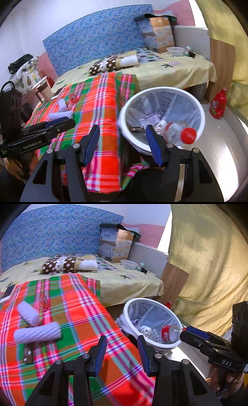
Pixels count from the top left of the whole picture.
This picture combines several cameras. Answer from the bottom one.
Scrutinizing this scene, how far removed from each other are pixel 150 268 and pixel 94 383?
50.06 inches

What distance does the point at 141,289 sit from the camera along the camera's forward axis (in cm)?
84.7

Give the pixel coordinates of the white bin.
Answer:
(128, 308)

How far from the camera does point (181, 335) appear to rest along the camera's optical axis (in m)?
0.130

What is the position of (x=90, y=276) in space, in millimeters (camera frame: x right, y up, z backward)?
(-230, 257, -619)

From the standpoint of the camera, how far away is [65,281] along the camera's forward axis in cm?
33.0

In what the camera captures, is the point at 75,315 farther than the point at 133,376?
Yes

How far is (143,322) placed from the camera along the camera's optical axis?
45.8 cm

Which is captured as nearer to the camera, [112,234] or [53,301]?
[53,301]

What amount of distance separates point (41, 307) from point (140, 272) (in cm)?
106.3

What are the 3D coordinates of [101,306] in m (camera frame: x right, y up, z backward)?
(-0.065, 0.020, -0.287)

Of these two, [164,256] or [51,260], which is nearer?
[51,260]

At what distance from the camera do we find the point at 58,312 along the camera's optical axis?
21.4cm

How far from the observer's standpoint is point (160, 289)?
1016 millimetres

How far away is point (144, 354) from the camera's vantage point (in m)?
0.084

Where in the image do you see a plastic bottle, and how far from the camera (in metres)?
(169, 333), 0.277 metres

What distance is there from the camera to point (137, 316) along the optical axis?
0.445 metres

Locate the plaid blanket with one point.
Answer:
(87, 312)

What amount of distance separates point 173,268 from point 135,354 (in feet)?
3.466

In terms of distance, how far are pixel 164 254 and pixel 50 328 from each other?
3.997ft
